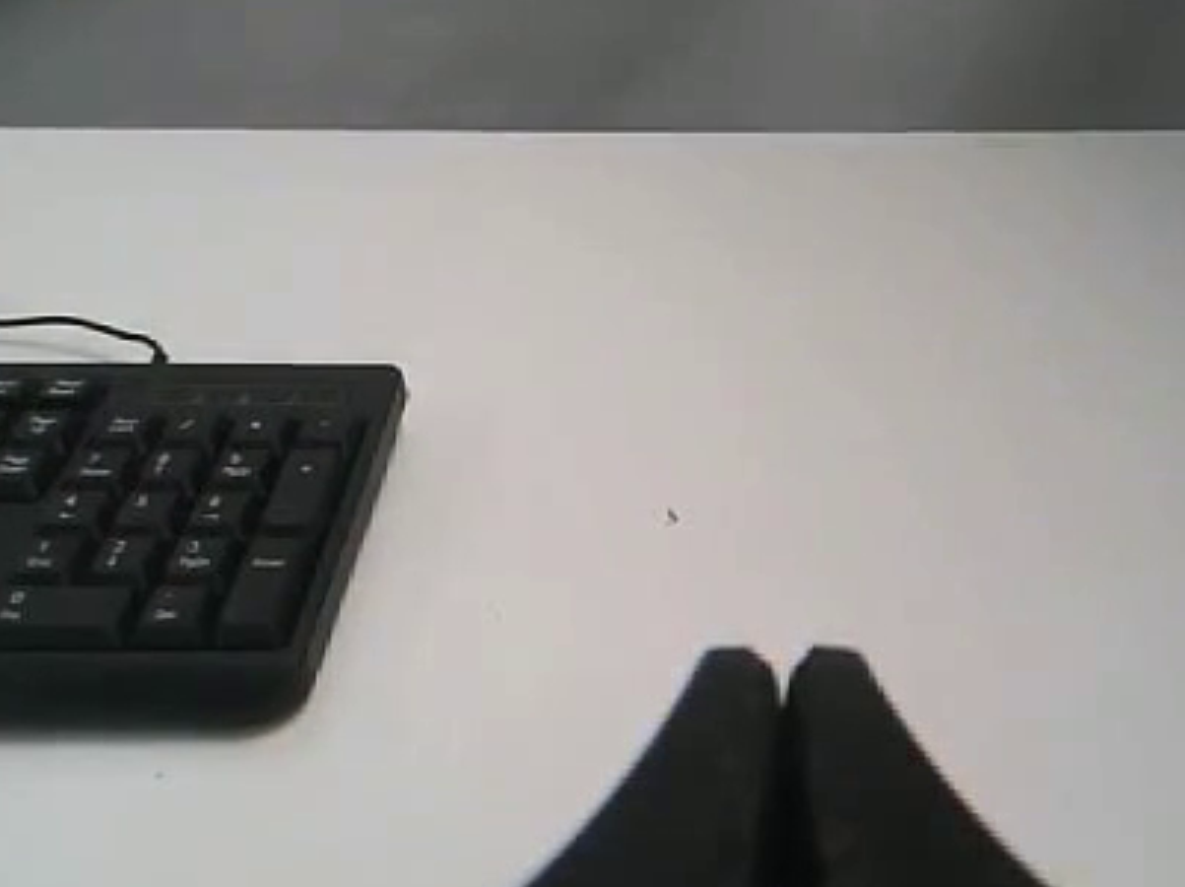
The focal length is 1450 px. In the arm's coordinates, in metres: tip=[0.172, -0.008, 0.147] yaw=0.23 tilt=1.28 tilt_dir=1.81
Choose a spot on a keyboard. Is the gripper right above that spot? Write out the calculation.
Keyboard: at (87, 530)
Where the gripper would land: below the picture
Offset right in the picture ≈ -0.177 m
Offset up in the picture ≈ 0.218 m
Picture right, in the arm's axes = (cos(yaw), sin(yaw)) = (cos(0.23), sin(0.23)) = (0.974, 0.228)
Picture up, in the arm's axes = (-sin(yaw), cos(yaw)) = (-0.228, 0.974)
Move = offset right × picture right + offset up × picture up = -0.177 × (0.974, 0.228) + 0.218 × (-0.228, 0.974) = (-0.222, 0.172) m
Target = tip + move = (0.172, -0.008) + (-0.222, 0.172) = (-0.050, 0.164) m
Distance to move = √((-0.222)² + 0.172²) = 0.281 m
Lined up (within 0.02 m)? 0.281 ≥ 0.02, so no
